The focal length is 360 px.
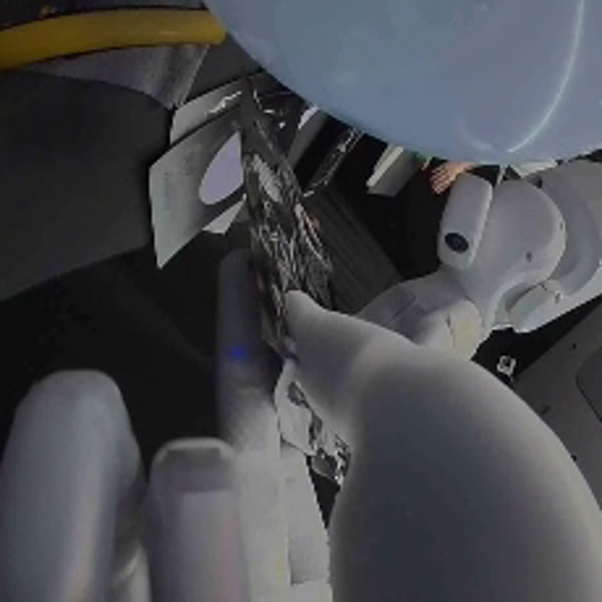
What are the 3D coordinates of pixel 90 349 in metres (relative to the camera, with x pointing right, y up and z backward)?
(-0.376, -0.050, -0.577)

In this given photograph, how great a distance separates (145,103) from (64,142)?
57 millimetres

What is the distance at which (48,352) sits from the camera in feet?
1.70

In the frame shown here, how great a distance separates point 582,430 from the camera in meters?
1.55

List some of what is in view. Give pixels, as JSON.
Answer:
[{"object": "packet", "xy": [268, 223]}]

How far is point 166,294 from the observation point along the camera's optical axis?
2.595 ft

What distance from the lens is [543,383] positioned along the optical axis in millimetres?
2103

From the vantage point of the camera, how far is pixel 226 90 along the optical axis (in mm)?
266

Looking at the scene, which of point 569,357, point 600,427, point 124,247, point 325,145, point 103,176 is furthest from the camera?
point 569,357

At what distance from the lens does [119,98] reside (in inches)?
7.63

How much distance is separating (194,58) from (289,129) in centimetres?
19.6

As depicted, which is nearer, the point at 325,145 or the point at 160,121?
the point at 160,121

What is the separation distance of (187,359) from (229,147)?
18.53 inches

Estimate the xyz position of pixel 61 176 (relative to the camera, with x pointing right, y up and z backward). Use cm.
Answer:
(-14.3, 6.7, -19.1)

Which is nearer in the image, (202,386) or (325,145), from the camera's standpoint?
(325,145)

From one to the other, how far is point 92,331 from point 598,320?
2.83 meters

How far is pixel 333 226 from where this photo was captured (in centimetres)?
195.3

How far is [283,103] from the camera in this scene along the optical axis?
1.131 ft
